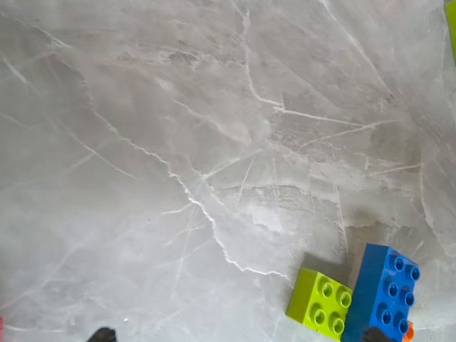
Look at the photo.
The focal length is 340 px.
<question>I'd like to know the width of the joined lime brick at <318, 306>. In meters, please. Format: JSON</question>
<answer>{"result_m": 0.04}</answer>
